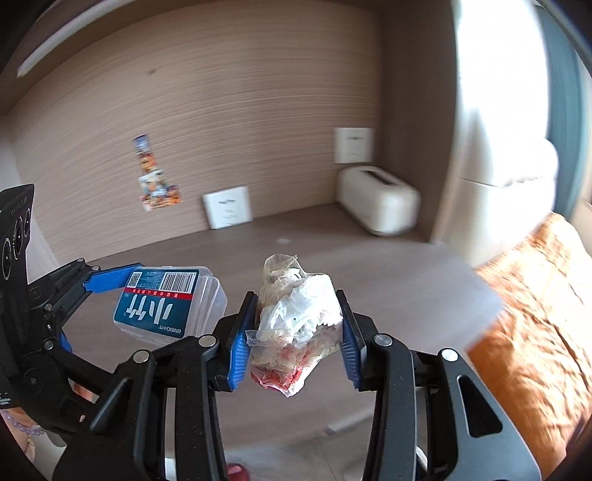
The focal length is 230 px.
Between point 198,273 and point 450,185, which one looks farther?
point 450,185

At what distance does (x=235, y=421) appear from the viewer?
18.1cm

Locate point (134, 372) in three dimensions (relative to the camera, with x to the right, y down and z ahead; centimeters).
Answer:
(-5.2, 4.2, 5.1)

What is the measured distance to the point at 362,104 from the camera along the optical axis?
0.421 meters

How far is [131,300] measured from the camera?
0.127m

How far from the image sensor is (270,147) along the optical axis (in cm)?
42.8

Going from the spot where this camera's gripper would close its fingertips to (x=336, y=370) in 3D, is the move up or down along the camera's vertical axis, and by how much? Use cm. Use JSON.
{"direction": "down", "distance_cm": 11.1}

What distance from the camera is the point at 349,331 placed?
0.081 metres

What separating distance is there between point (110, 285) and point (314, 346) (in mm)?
158

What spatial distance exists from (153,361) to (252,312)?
0.162ft

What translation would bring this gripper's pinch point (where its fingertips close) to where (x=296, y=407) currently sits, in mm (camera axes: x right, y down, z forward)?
(0, 139, 67)

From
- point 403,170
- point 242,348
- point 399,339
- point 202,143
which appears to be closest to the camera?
point 242,348

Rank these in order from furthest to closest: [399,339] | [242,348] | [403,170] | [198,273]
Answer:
1. [403,170]
2. [399,339]
3. [198,273]
4. [242,348]

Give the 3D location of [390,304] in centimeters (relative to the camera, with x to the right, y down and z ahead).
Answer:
(13.7, 8.8, 30.0)

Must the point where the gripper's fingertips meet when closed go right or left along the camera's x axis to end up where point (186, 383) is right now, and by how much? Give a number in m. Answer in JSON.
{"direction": "left", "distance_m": 0.033}

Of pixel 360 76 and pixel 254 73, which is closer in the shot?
pixel 254 73

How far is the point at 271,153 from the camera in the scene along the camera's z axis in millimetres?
437

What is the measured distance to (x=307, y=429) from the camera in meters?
0.174

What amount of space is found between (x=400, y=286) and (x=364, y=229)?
16.2 cm

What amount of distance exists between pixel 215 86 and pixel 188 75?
60 millimetres

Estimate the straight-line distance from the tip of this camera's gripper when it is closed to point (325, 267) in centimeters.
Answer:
24.7

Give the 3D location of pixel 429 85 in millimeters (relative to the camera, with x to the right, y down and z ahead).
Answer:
(238, -281, 279)

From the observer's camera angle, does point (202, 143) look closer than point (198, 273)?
No

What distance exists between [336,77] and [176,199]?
0.421 m

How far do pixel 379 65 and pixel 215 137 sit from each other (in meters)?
0.395

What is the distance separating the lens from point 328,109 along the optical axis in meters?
0.412

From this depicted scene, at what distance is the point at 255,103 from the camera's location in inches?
14.41
